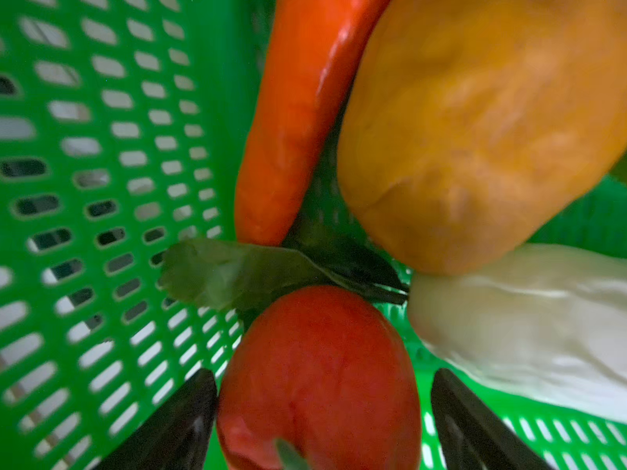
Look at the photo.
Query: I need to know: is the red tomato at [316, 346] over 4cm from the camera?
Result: yes
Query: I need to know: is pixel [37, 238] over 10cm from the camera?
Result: no
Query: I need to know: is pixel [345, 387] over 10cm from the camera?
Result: no
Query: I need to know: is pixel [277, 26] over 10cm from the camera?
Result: no
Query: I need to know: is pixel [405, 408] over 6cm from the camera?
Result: yes
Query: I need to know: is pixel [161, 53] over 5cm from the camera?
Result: yes
